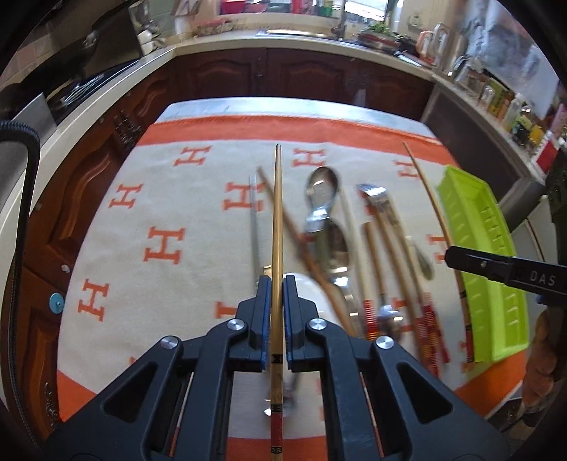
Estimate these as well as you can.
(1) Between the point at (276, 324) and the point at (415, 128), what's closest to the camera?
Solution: The point at (276, 324)
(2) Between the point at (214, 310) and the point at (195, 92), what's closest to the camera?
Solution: The point at (214, 310)
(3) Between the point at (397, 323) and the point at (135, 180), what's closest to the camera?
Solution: The point at (397, 323)
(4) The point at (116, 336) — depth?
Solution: Approximately 0.150 m
